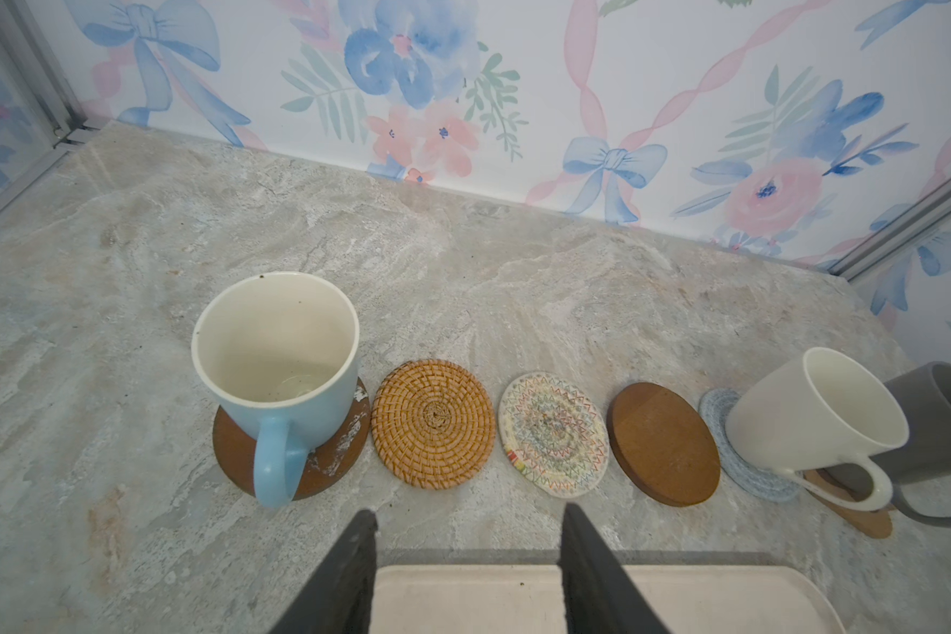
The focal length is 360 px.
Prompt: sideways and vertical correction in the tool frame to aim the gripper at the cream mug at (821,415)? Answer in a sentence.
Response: The sideways and vertical offset from the gripper's axis to the cream mug at (821,415) is 28.0 cm right and 9.9 cm down.

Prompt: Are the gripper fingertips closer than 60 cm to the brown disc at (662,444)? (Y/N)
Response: Y

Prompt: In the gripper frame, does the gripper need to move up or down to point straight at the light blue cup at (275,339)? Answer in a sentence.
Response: To aim directly at the light blue cup at (275,339), the end effector must shift, in its own frame, down.

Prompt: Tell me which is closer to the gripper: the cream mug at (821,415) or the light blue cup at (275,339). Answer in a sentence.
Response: The hand is nearer to either the cream mug at (821,415) or the light blue cup at (275,339), and that one is the light blue cup.

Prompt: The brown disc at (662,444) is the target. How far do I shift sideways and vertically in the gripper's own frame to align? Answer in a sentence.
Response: The sideways and vertical offset from the gripper's axis to the brown disc at (662,444) is 19.0 cm right and 16.1 cm down.

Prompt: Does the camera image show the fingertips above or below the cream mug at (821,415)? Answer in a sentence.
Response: In the camera image, the fingertips are below the cream mug at (821,415).

